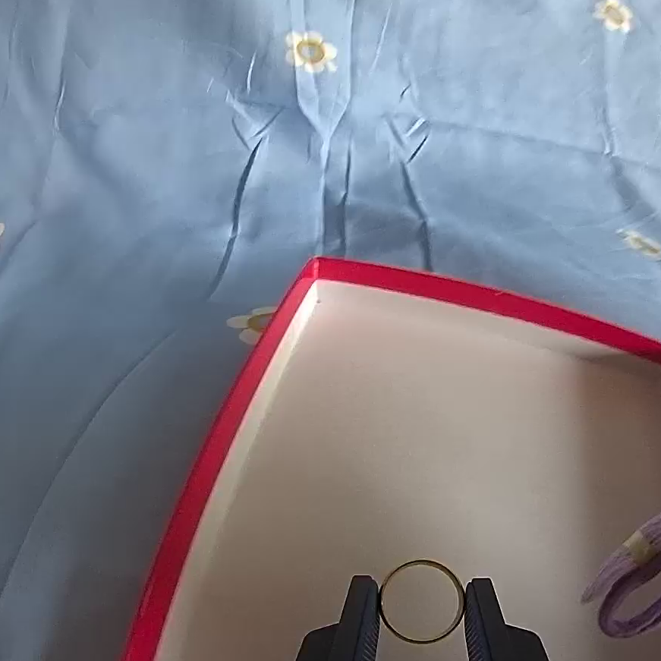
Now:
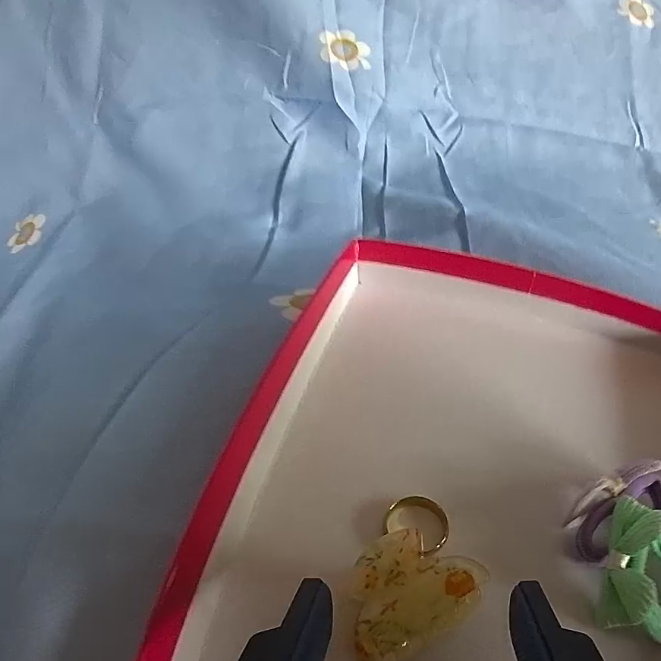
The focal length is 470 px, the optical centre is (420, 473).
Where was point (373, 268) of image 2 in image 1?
[333, 286]
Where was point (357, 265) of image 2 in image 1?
[316, 283]
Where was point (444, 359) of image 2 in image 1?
[404, 385]
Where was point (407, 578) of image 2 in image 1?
hidden
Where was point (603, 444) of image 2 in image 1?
[567, 465]
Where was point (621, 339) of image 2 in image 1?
[586, 358]
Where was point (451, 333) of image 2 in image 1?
[411, 357]
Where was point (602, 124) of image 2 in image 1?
[572, 130]
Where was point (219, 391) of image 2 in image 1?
[176, 424]
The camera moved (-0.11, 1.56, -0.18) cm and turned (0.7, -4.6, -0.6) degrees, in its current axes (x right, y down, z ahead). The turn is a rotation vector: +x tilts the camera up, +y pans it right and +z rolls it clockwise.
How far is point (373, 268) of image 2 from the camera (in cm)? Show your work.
Match in image 1: (333, 286)
Lens distortion: too large to triangulate
Depth by eye ≈ 23.4 cm
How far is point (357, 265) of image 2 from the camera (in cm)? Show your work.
Match in image 1: (316, 283)
Lens distortion: too large to triangulate
Depth by eye ≈ 23.1 cm
